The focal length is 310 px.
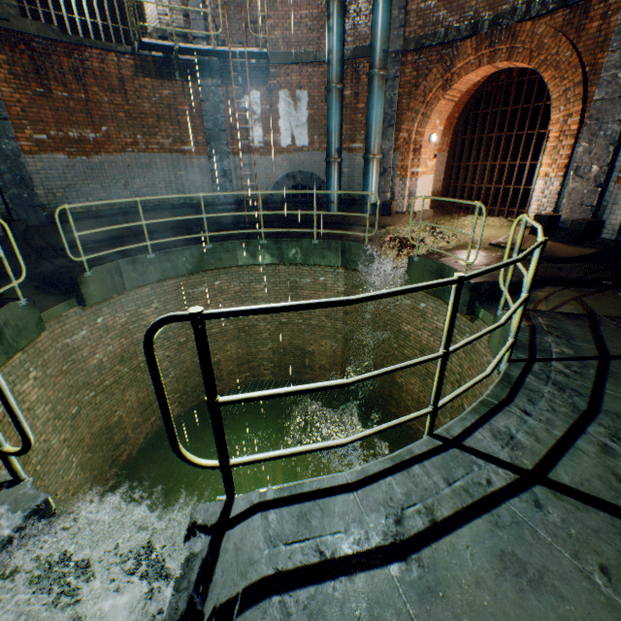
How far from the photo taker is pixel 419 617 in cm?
137

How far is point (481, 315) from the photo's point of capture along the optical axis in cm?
543

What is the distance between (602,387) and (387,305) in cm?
566

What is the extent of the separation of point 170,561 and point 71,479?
251 inches

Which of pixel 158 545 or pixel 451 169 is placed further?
pixel 451 169

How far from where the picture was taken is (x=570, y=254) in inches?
240

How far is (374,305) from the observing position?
859 centimetres

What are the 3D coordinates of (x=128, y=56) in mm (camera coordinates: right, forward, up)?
(-5035, 8594, 7023)

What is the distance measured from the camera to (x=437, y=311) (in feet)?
22.9

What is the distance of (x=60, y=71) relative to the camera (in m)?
7.82

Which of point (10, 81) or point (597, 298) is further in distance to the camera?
point (10, 81)

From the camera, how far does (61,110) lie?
802 centimetres

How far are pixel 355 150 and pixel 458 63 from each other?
344cm

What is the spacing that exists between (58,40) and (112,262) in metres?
5.96

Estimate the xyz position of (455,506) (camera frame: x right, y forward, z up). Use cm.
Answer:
(84, 181, -114)

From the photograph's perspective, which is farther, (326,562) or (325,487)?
(325,487)

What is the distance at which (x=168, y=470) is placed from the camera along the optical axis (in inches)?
378

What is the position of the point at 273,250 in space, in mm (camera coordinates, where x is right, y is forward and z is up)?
(-1042, 8664, 1665)

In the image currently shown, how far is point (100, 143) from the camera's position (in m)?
8.79

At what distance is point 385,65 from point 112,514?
1374 centimetres

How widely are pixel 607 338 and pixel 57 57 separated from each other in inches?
488

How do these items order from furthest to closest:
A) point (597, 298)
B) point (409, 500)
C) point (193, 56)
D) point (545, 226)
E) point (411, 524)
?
point (193, 56)
point (545, 226)
point (597, 298)
point (409, 500)
point (411, 524)

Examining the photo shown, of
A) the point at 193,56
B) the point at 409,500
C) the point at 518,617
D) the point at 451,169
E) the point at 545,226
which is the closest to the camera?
the point at 518,617
